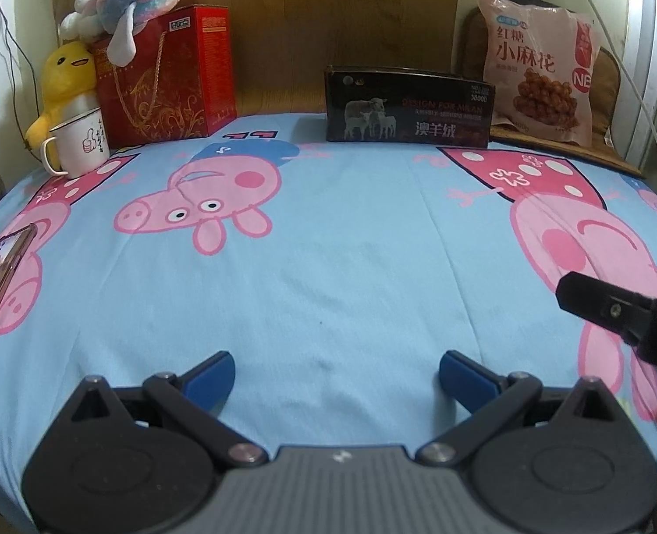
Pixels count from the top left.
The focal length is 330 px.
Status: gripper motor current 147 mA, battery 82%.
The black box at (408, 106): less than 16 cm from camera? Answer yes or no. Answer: no
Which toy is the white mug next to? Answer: The white mug is next to the yellow toy.
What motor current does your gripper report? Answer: My gripper reports a motor current of 147 mA.
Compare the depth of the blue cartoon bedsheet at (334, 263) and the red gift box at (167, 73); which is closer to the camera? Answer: blue cartoon bedsheet
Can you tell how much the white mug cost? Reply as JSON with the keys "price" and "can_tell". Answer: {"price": null, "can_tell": false}
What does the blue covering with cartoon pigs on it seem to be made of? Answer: It seems to be made of fabric.
